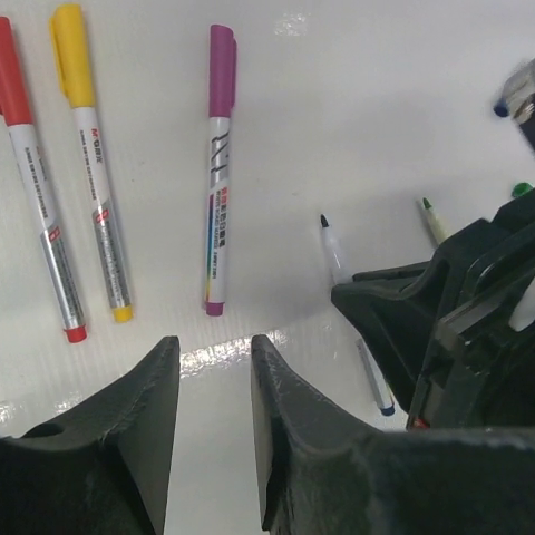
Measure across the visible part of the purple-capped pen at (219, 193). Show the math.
True span ≈ 14.1 cm
Opposite edges: (217, 316), (223, 26)
Apparent span = √((223 - 217)² + (316 - 26)²) = 290 px
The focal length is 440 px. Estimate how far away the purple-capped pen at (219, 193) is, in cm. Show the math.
Depth = focal length × true span / apparent span = 440 × 14.1 / 290 = 21.4 cm
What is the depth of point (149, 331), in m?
0.223
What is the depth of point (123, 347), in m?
0.219
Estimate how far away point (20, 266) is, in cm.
19.7
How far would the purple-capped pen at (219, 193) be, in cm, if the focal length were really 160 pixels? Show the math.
Depth = focal length × true span / apparent span = 160 × 14.1 / 290 = 7.8 cm
